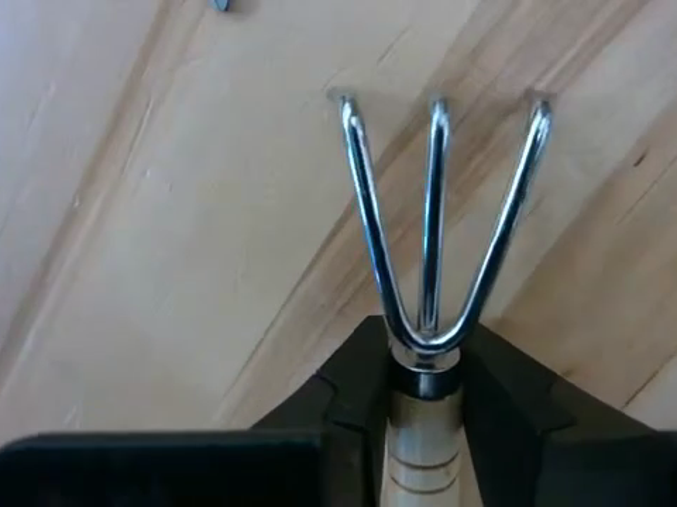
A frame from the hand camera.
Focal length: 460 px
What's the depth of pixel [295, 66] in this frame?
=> 10.4 cm
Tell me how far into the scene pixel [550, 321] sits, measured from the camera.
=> 11.1 cm
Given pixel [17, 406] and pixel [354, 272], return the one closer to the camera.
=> Pixel [354, 272]
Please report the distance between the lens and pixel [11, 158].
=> 11.9 cm
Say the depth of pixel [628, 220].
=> 10.2 cm
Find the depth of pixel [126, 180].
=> 11.7 cm
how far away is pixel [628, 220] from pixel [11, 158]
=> 15.0 cm
